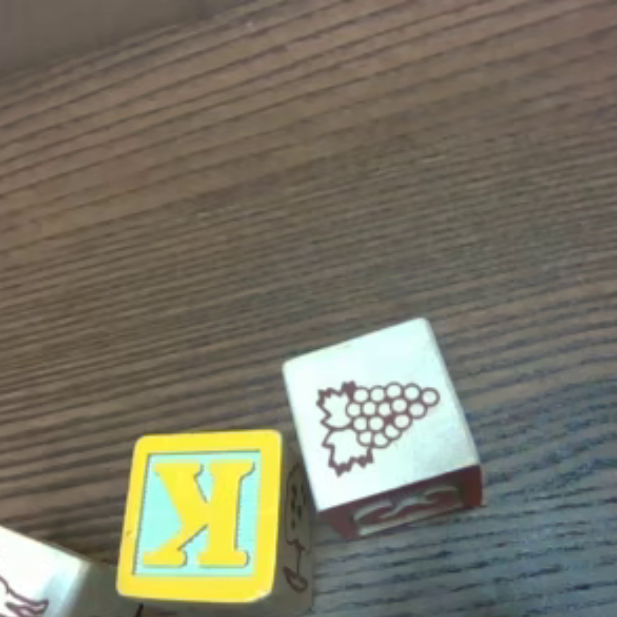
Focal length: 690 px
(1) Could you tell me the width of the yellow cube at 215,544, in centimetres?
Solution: 3.5 cm
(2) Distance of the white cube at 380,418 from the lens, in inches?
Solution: 4.9 in
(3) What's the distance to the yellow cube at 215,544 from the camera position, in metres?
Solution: 0.120 m
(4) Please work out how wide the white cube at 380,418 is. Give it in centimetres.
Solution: 2.9 cm
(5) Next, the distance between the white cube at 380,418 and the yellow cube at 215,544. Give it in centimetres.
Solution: 3.7 cm
